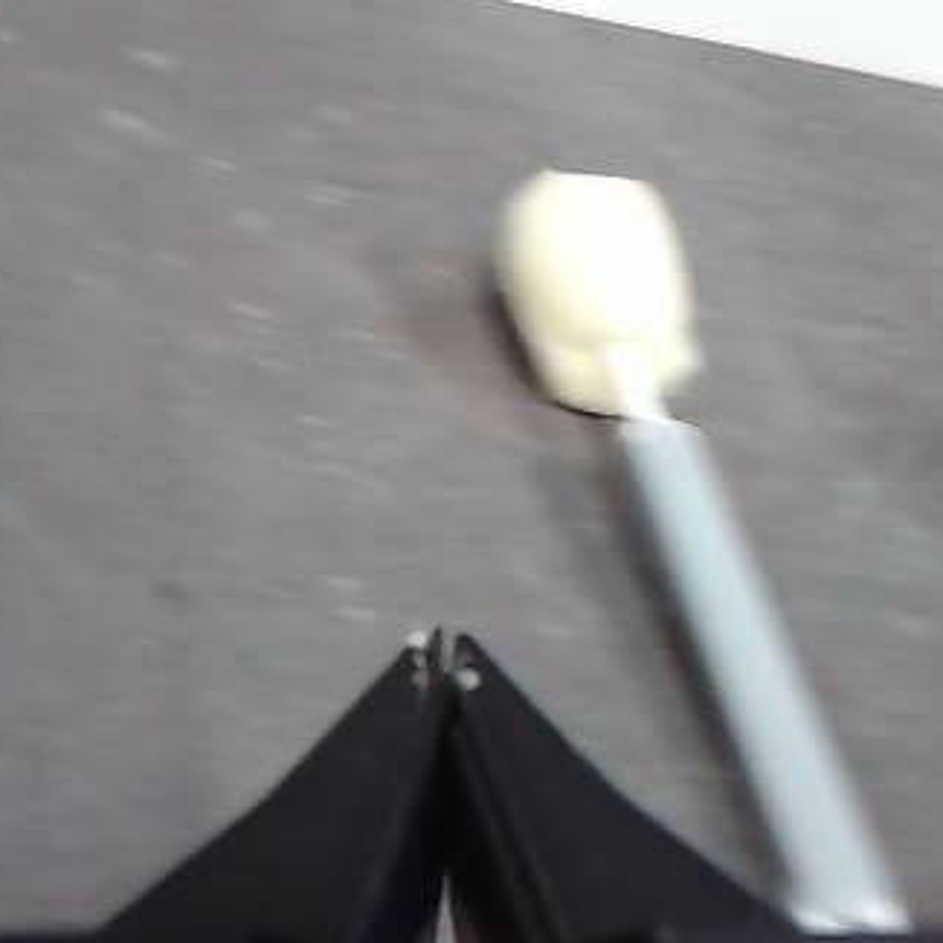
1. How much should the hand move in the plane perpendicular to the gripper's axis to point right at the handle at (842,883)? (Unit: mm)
Right by 82 millimeters, then down by 113 millimeters.
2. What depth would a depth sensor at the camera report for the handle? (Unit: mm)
270 millimeters.
